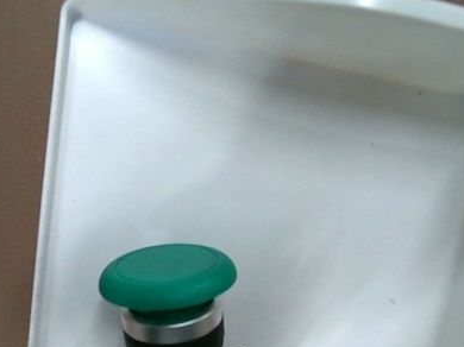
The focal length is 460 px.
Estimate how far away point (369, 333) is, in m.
0.207
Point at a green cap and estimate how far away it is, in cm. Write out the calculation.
Pixel: (168, 276)
Opposite edges: (98, 282), (236, 272)
Span in pixels = √((236 − 98)² + (282 − 272)²) = 138 px
Real span ≈ 3.9 cm
Distance = focal length × real span / span in pixels = 460 × 3.9 / 138 = 13.0 cm
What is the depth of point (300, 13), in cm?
11.0
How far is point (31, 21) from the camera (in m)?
0.220
